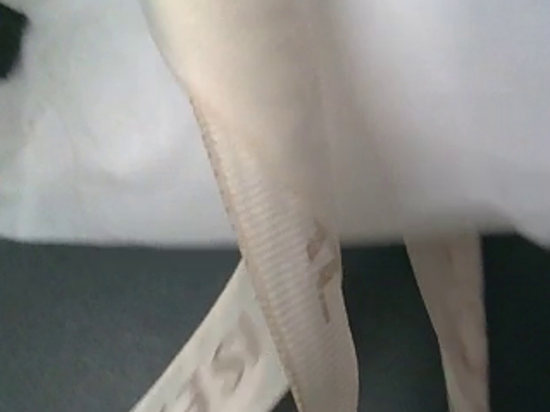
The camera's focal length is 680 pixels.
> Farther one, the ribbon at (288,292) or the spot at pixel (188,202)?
The spot at pixel (188,202)
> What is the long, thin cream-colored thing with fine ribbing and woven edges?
It is a ribbon.
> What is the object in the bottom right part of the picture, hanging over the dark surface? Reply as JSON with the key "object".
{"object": "beige ribbon"}
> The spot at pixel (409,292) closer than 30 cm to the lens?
Yes
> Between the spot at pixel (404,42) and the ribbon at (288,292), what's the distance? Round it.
4 cm
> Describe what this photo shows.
Cream-colored ribbons with parts of letters printed on them hang and cross in a blurry close-up. Behind them is a pale white surface across the upper part of the picture, with a dark grey surface below it. A small dark patch is also visible at the left edge near the top.
